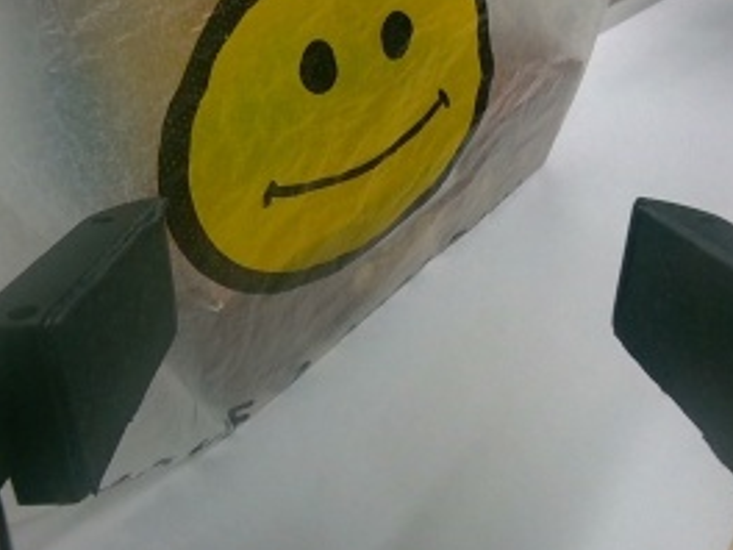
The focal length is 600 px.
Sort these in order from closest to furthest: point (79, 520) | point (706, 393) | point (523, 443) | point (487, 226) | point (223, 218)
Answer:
point (706, 393), point (223, 218), point (79, 520), point (523, 443), point (487, 226)

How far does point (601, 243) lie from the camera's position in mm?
248

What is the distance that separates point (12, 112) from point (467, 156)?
0.15m

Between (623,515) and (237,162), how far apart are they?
5.62 inches

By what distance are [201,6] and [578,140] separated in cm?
23.3

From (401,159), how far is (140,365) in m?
0.11

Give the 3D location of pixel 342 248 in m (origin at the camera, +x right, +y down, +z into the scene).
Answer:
(-0.007, -0.008, 0.174)

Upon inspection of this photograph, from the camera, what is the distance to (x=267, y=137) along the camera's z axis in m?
0.13

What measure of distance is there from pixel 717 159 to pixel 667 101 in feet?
0.18

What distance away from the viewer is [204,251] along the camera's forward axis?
133mm

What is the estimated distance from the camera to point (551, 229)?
0.25 m

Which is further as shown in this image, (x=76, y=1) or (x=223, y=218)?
(x=223, y=218)

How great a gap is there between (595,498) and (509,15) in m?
0.15

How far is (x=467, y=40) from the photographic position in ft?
0.57

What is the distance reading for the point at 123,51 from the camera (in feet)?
0.33

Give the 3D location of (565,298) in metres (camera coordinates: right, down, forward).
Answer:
(0.074, 0.009, 0.225)

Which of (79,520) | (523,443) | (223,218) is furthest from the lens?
(523,443)

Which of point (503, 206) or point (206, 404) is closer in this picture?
point (206, 404)

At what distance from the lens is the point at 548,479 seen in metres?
0.18

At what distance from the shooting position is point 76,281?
7.5cm

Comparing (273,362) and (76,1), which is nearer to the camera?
(76,1)

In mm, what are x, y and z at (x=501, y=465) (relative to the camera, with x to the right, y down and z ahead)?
(39, 56, 179)

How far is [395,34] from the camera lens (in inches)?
5.92
